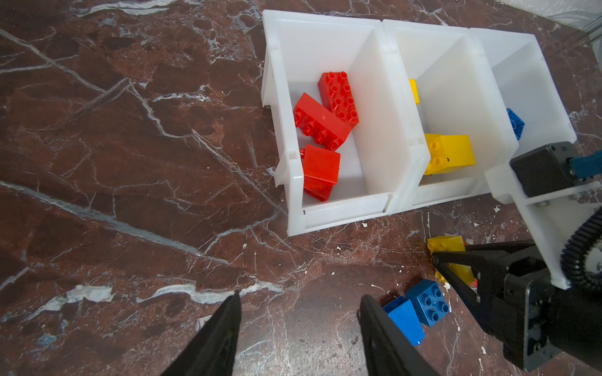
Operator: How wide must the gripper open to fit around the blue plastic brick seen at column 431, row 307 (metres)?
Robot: 0.033 metres.
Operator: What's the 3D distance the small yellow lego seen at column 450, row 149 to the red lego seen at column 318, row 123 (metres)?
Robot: 0.138 metres.
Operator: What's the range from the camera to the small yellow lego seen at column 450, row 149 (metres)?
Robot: 0.219 metres.
